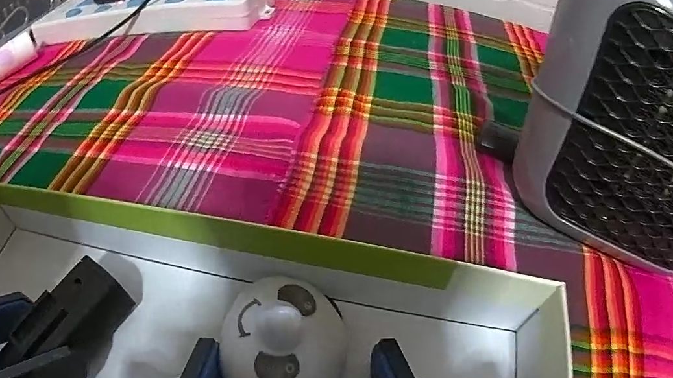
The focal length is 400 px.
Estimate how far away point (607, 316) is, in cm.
13.0
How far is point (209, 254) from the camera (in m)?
0.139
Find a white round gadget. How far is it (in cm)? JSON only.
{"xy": [283, 336], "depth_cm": 11.1}
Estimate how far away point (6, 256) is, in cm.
16.0
